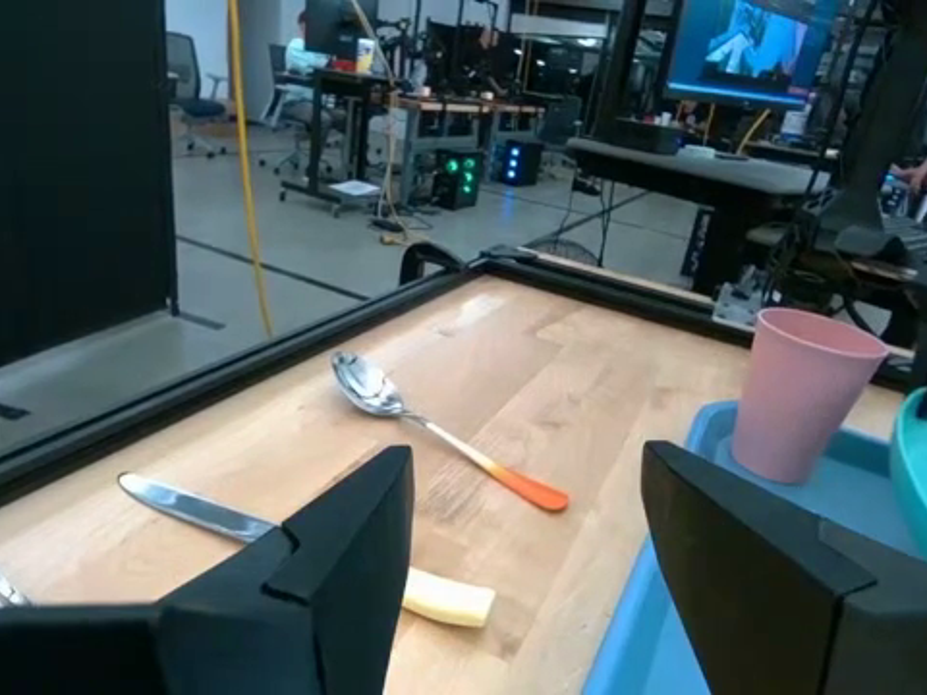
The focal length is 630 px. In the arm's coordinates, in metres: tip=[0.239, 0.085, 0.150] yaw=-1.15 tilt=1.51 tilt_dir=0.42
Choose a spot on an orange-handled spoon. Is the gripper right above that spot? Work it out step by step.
Orange-handled spoon: at (367, 387)
Where the gripper would land: below the picture
Offset right in the picture ~ -0.058 m
Offset up in the picture ~ 0.310 m
Picture right, in the arm's axes = (cos(yaw), sin(yaw)) = (cos(-1.15), sin(-1.15)) = (0.408, -0.913)
Picture up, in the arm's axes = (-sin(yaw), cos(yaw)) = (0.913, 0.408)
Move = offset right * picture right + offset up * picture up = -0.058 * (0.408, -0.913) + 0.310 * (0.913, 0.408) = (0.259, 0.179) m
New position = tip + move = (0.239, 0.085) + (0.259, 0.179) = (0.498, 0.264) m
Length of the move = sqrt(0.259**2 + 0.179**2) = 0.315 m
Lined up (within 0.02 m)? 0.315 >= 0.02, so no
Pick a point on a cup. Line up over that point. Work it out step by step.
Cup: at (817, 358)
Where the gripper would land: below the picture
Offset right in the picture ~ 0.225 m
Offset up in the picture ~ 0.271 m
Picture right, in the arm's axes = (cos(yaw), sin(yaw)) = (cos(-1.15), sin(-1.15)) = (0.408, -0.913)
Picture up, in the arm's axes = (-sin(yaw), cos(yaw)) = (0.913, 0.408)
Move = offset right * picture right + offset up * picture up = 0.225 * (0.408, -0.913) + 0.271 * (0.913, 0.408) = (0.339, -0.095) m
New position = tip + move = (0.239, 0.085) + (0.339, -0.095) = (0.578, -0.010) m
Length of the move = sqrt(0.339**2 + (-0.095)**2) = 0.352 m
Lined up to begin with (within 0.02 m)? 0.352 >= 0.02, so no
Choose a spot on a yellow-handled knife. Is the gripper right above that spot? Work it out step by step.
Yellow-handled knife: at (452, 601)
Where the gripper would land: below the picture
Offset right in the picture ~ 0.009 m
Offset up in the picture ~ 0.128 m
Picture right, in the arm's axes = (cos(yaw), sin(yaw)) = (cos(-1.15), sin(-1.15)) = (0.408, -0.913)
Picture up, in the arm's axes = (-sin(yaw), cos(yaw)) = (0.913, 0.408)
Move = offset right * picture right + offset up * picture up = 0.009 * (0.408, -0.913) + 0.128 * (0.913, 0.408) = (0.121, 0.044) m
New position = tip + move = (0.239, 0.085) + (0.121, 0.044) = (0.360, 0.129) m
Length of the move = sqrt(0.121**2 + 0.044**2) = 0.129 m
Lined up (within 0.02 m)? 0.129 >= 0.02, so no
